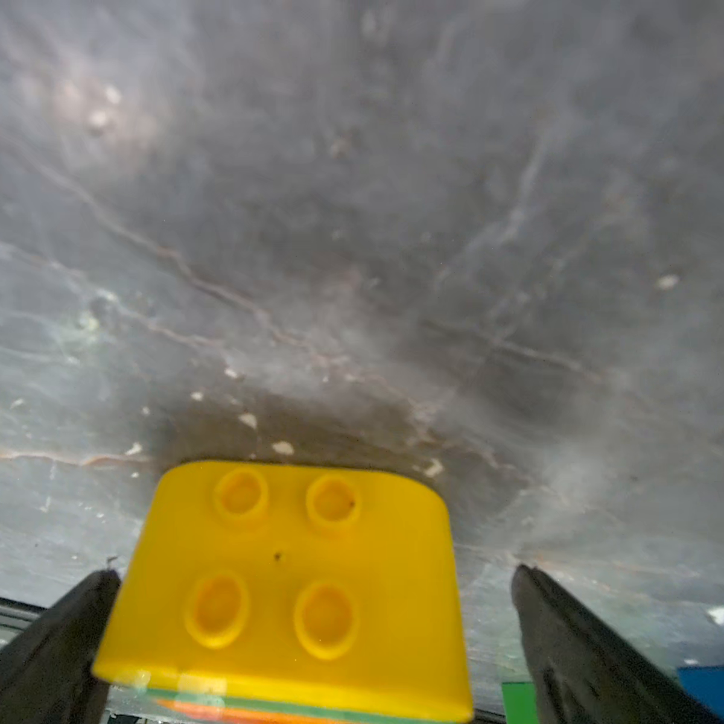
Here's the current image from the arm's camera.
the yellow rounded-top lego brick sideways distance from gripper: 0.5 cm to the left
